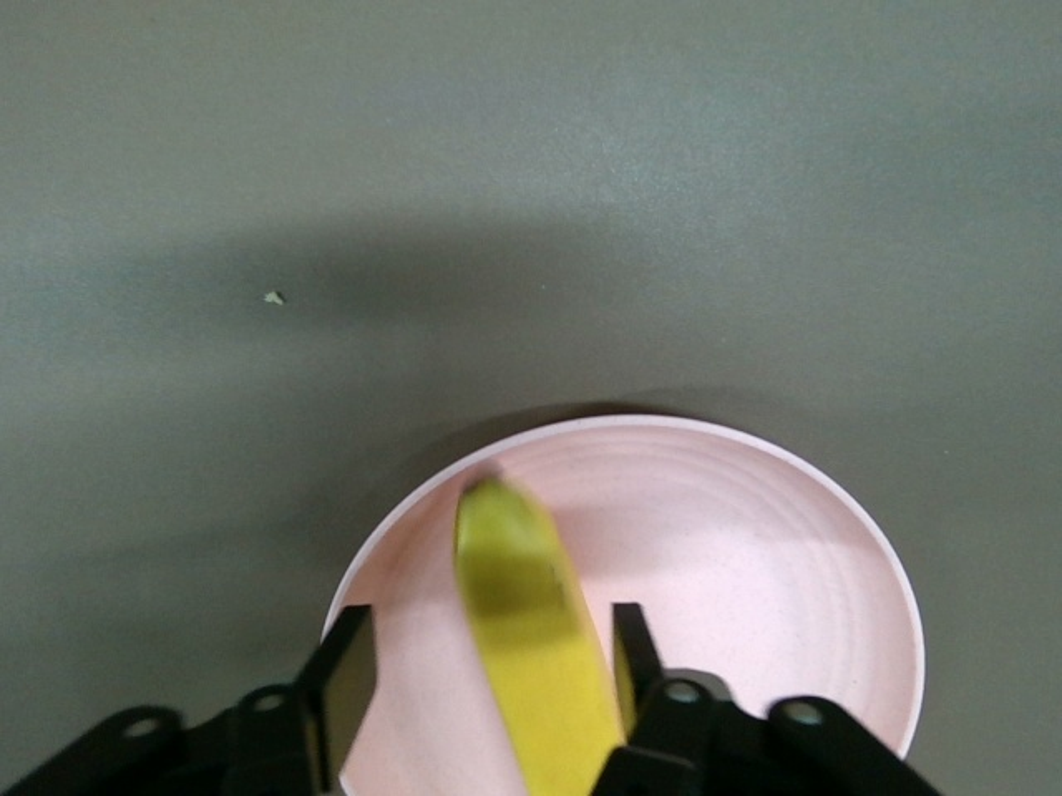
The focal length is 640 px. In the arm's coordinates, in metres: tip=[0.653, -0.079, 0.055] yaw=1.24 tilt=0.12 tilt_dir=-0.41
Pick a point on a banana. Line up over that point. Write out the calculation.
Banana: at (535, 637)
Where the gripper would land: (497, 592)
Offset right in the image ≈ 0.011 m
Offset up in the image ≈ -0.013 m
Image right, in the arm's axes = (cos(yaw), sin(yaw)) = (cos(1.24), sin(1.24)) = (0.325, 0.946)
Image up, in the arm's axes = (-sin(yaw), cos(yaw)) = (-0.946, 0.325)
Move = offset right · image right + offset up · image up = 0.011 · (0.325, 0.946) + (-0.013) · (-0.946, 0.325) = (0.016, 0.006) m
Goal = tip + move = (0.653, -0.079) + (0.016, 0.006) = (0.669, -0.073) m
Length of the move = √(0.016² + 0.006²) = 0.017 m
Already lined up (within 0.02 m)? 0.017 < 0.02, so yes
